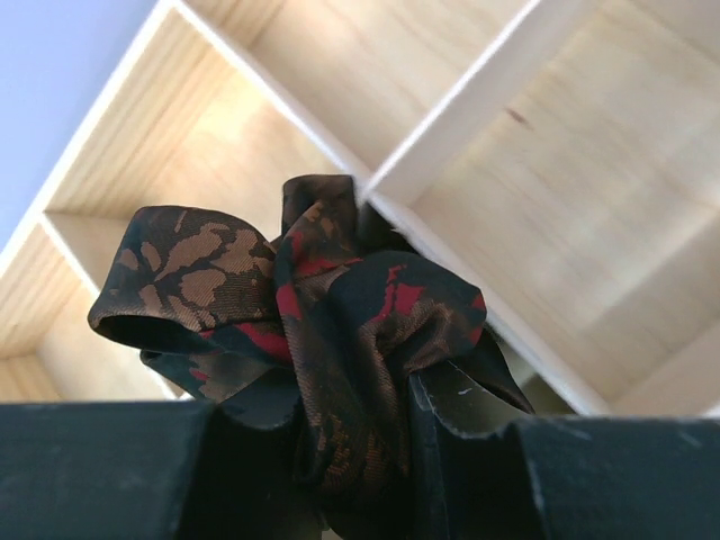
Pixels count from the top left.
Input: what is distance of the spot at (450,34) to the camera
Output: around 0.171 meters
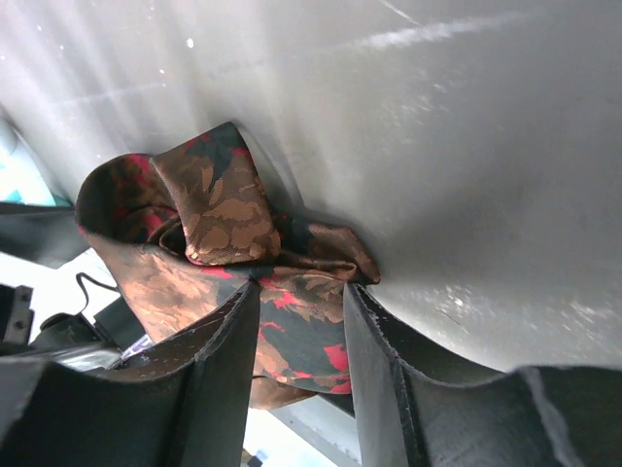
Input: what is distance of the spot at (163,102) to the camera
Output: around 0.169 meters
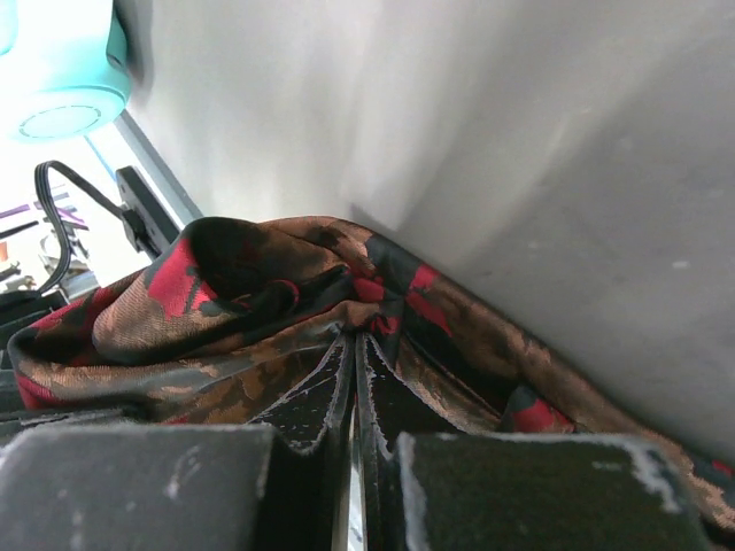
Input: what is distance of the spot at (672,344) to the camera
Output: around 0.082 meters
